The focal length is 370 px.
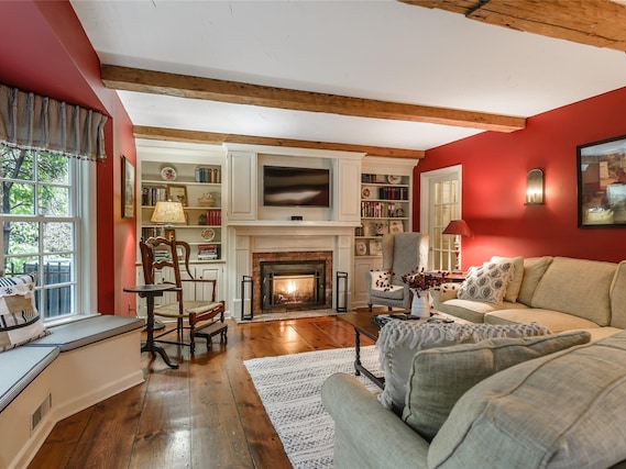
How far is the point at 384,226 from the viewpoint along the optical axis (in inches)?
235

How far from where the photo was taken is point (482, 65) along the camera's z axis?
8.85 ft

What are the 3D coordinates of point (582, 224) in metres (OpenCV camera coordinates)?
(2.49, -0.09, 3.41)

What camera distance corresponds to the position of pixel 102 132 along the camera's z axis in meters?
2.96

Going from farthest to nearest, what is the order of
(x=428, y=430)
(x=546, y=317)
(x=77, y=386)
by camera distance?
(x=546, y=317) > (x=77, y=386) > (x=428, y=430)

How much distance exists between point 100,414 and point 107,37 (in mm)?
2391

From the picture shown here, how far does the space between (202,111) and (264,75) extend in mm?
1176

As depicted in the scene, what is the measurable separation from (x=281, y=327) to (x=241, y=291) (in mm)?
791

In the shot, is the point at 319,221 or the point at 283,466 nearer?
the point at 283,466

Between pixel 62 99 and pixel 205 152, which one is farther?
pixel 205 152

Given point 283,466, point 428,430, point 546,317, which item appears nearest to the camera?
point 428,430

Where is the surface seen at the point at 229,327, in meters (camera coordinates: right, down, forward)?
(-1.02, 1.15, 4.55)

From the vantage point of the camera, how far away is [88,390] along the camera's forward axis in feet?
8.34

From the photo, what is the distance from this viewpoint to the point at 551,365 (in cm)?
77

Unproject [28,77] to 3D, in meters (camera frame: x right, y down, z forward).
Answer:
(-1.70, -0.94, 2.22)

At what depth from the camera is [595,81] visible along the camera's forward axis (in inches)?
118

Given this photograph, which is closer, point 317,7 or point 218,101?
point 317,7

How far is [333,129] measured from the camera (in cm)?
451

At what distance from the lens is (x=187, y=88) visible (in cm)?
289

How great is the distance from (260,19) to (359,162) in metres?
3.47

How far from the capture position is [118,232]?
3.41 meters

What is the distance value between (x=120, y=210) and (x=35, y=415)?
1.88m

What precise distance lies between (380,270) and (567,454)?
4.63 meters
